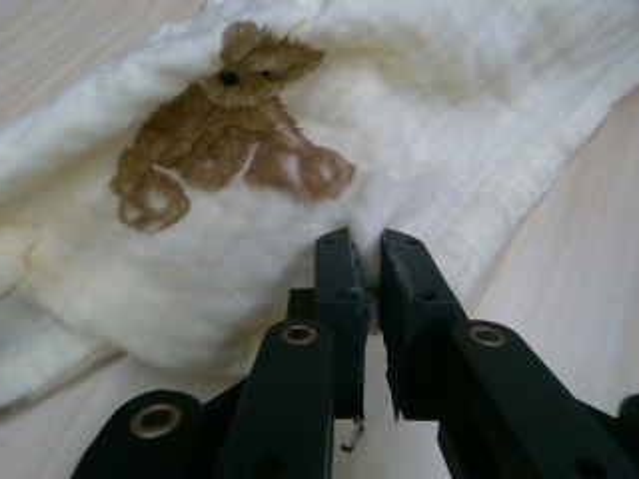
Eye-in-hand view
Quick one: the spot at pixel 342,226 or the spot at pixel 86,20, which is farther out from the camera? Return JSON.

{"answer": "spot at pixel 86,20"}

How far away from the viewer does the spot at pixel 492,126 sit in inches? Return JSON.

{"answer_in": 6.3}

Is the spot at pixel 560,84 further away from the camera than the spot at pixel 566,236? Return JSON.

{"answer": true}

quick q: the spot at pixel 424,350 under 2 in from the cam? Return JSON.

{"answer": false}

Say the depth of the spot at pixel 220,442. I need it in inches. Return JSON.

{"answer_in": 2.4}

